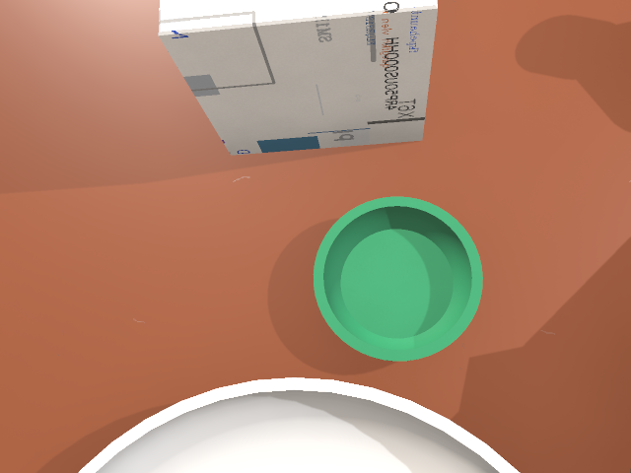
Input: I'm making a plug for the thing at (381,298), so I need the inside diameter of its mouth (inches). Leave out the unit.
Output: 2.3
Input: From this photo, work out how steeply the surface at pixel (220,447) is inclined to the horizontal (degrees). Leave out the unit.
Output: 23
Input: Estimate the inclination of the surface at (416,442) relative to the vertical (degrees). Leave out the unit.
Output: 57
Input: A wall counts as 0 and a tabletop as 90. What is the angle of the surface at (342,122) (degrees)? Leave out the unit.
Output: 0
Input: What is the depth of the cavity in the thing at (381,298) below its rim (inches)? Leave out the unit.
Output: 0.5
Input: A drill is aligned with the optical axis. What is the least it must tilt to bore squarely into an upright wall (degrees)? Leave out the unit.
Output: 73
